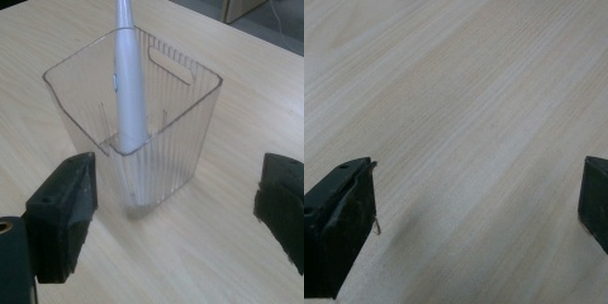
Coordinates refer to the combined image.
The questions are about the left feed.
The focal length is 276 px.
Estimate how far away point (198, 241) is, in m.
0.24
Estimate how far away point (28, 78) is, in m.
0.37
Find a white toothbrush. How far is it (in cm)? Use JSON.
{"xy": [128, 83], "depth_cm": 21.4}
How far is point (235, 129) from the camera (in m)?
0.32
